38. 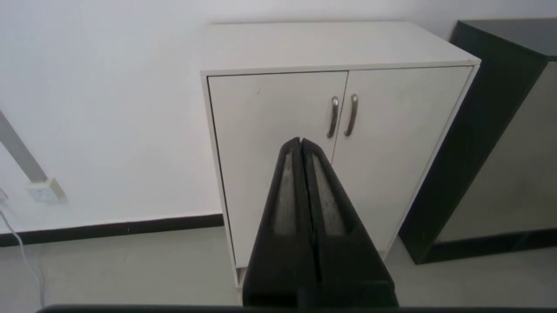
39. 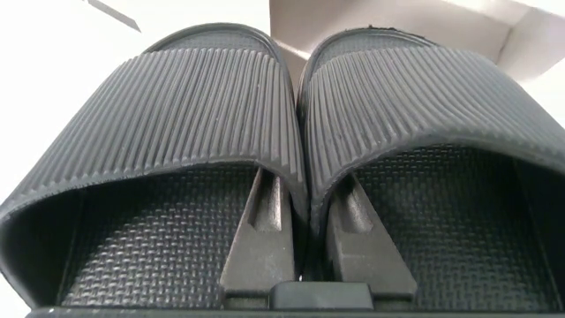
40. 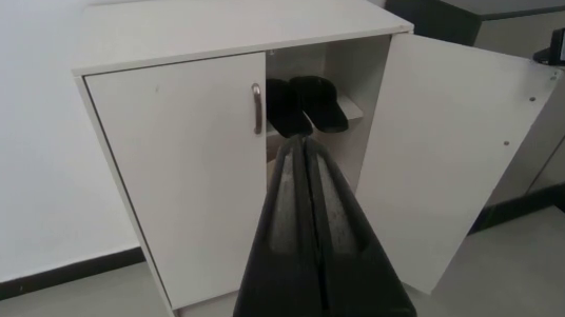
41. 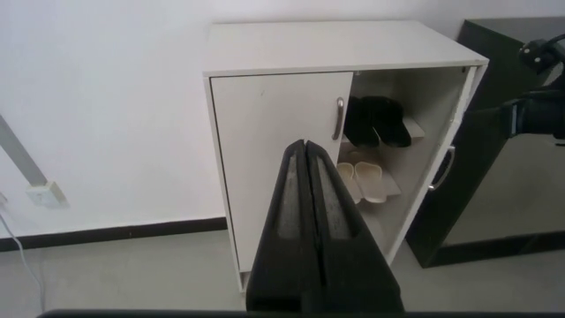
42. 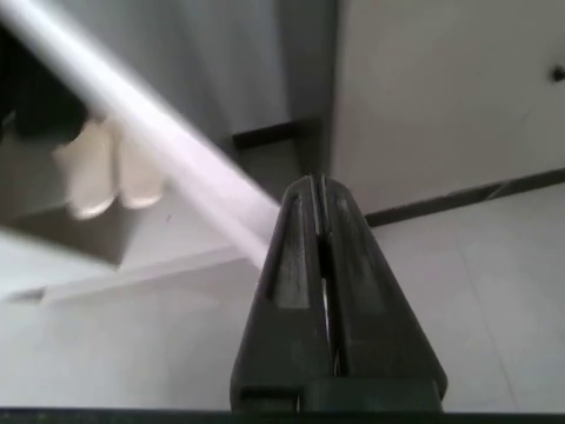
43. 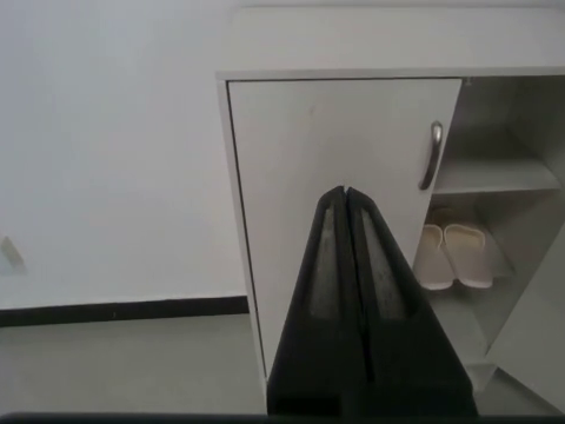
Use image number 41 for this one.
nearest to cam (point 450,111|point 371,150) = point 450,111
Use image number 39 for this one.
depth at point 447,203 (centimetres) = 12.3
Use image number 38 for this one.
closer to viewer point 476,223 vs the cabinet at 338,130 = cabinet at 338,130
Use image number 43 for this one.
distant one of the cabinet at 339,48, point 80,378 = point 80,378
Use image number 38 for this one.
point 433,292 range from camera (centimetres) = 96.3
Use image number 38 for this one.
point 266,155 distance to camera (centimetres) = 55.9
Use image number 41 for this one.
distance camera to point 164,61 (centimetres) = 68.3
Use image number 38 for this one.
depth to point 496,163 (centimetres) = 70.4
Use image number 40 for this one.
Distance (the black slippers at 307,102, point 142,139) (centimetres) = 35.7
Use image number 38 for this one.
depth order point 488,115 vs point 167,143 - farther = point 167,143
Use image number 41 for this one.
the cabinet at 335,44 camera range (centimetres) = 53.9
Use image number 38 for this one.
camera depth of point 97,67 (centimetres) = 67.4
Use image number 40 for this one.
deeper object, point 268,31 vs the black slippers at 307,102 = black slippers at 307,102
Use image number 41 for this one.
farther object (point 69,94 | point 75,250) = point 75,250
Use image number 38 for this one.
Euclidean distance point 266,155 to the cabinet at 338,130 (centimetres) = 14.8
